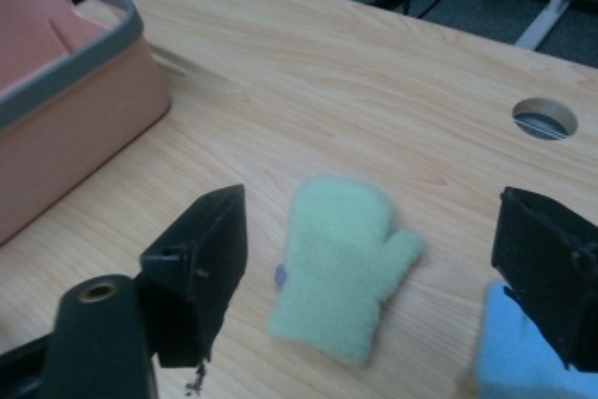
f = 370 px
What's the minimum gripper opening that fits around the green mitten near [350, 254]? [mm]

70 mm

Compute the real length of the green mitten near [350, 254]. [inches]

4.0 in

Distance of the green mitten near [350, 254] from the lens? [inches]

8.8 in

